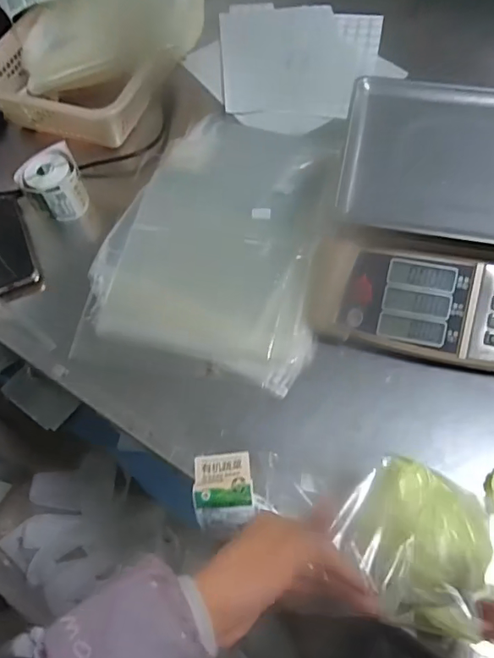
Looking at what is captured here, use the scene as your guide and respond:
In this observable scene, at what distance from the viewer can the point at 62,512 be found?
1.242 metres

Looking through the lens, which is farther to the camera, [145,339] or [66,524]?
[66,524]

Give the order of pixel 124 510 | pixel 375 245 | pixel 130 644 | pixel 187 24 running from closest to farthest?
pixel 130 644, pixel 375 245, pixel 187 24, pixel 124 510

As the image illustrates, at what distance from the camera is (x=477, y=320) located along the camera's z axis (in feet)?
1.746

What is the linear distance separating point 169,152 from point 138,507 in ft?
2.809

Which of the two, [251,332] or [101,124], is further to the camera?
[101,124]

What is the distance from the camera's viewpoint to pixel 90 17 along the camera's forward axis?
78.5 cm

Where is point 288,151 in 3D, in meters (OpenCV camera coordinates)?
(0.062, -0.270, 0.735)

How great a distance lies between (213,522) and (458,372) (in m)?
0.319

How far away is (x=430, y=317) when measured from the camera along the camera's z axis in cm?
54.2

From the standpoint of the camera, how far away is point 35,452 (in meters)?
1.302

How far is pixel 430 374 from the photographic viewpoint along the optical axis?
0.552 meters

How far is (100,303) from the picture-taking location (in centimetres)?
61.9

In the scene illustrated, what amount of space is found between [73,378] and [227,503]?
22.4 centimetres

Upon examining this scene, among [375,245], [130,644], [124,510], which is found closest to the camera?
[130,644]

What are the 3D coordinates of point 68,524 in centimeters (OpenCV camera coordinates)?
(-45.8, 50.2, 123.6)

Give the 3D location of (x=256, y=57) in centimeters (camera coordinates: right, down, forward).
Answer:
(1.7, -47.5, 84.2)

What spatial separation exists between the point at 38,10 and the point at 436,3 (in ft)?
3.411

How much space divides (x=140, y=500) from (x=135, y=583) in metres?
0.978

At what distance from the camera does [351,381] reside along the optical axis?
1.834 ft

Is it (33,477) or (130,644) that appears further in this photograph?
(33,477)

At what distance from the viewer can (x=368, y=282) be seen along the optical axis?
1.796 feet

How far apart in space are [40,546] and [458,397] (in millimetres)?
1133
